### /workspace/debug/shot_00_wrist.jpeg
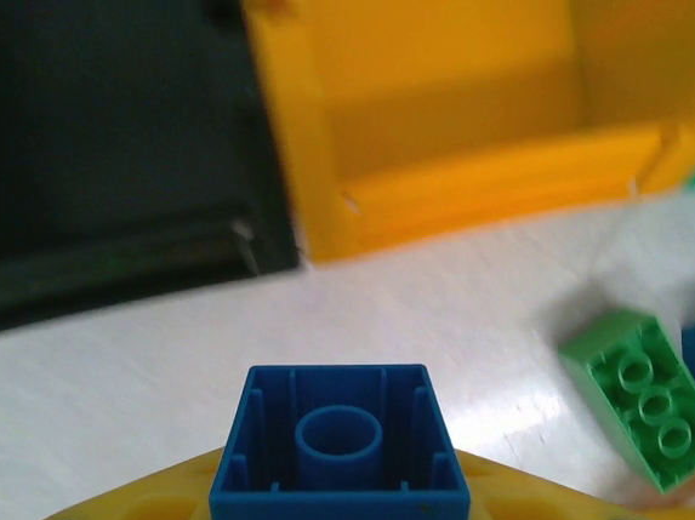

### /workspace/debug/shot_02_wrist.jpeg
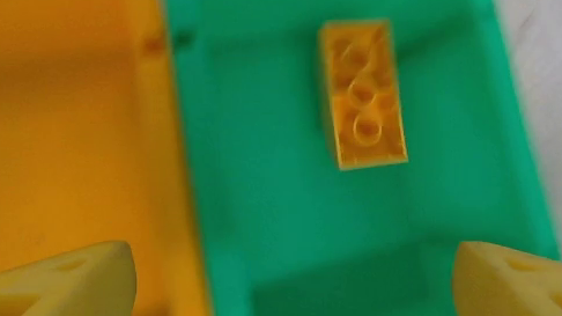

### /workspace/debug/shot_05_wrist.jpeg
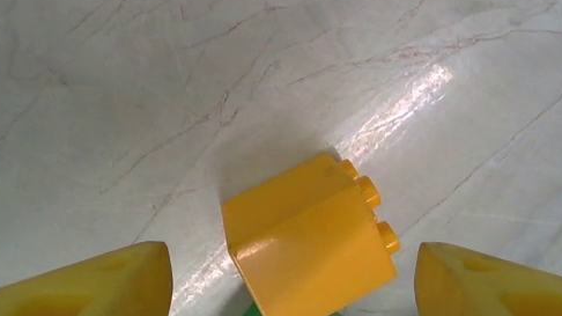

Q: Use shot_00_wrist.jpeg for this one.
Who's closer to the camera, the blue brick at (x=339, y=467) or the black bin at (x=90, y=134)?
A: The blue brick.
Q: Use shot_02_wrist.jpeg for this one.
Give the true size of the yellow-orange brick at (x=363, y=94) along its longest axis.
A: 66 mm.
